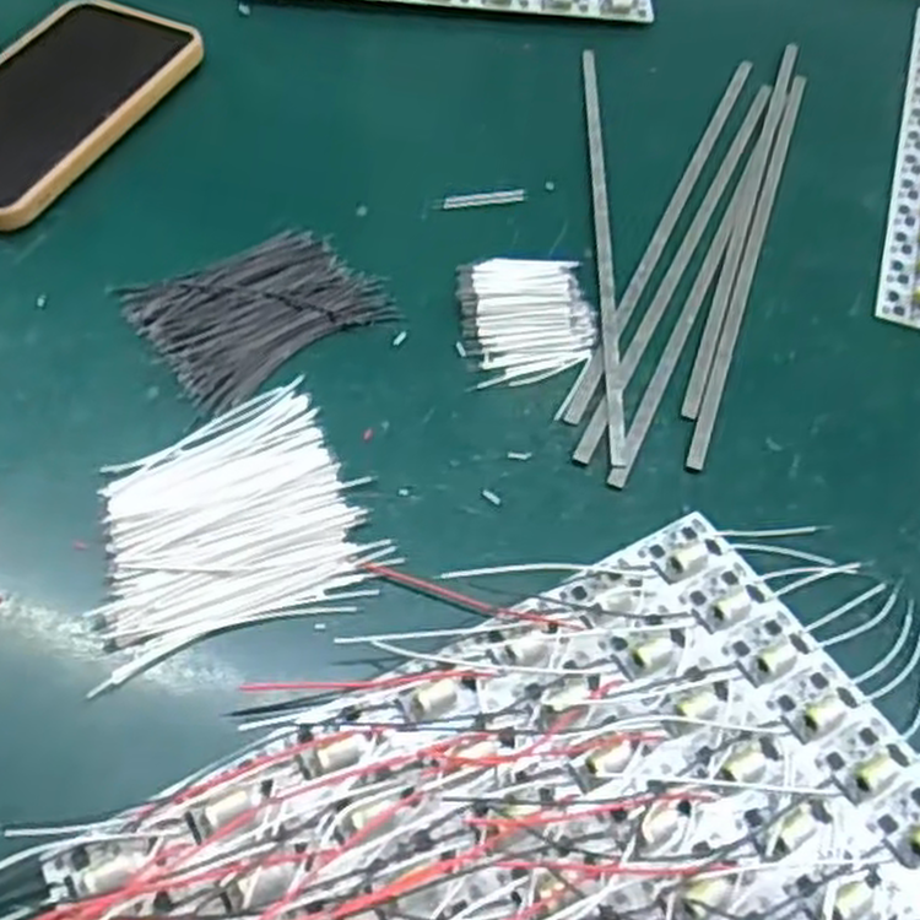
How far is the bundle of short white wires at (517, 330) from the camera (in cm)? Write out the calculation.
Endpoints: (461, 322), (596, 322)
Physical span ≈ 5.8 cm
Apparent span = 596 - 461 = 135 px
Focal length ≈ 980 px
Depth = focal length × physical span / apparent span = 980 × 5.8 / 135 = 42.1 cm
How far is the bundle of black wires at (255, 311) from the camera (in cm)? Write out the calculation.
Endpoints: (181, 386), (381, 280)
Physical span ≈ 9.6 cm
Apparent span = √((381 - 181)² + (386 - 280)²) = 226 px
Depth = focal length × physical span / apparent span = 980 × 9.6 / 226 = 41.6 cm
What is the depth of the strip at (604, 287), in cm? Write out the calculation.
Endpoints: (588, 49), (620, 468)
Physical span ≈ 20.1 cm
Apparent span = √((620 - 588)² + (468 - 49)²) = 420 px
Depth = focal length × physical span / apparent span = 980 × 20.1 / 420 = 46.9 cm
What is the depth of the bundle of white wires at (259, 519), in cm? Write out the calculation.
Endpoints: (91, 616), (366, 511)
Physical span ≈ 10.5 cm
Apparent span = √((366 - 91)² + (616 - 511)²) = 294 px
Depth = focal length × physical span / apparent span = 980 × 10.5 / 294 = 35.0 cm
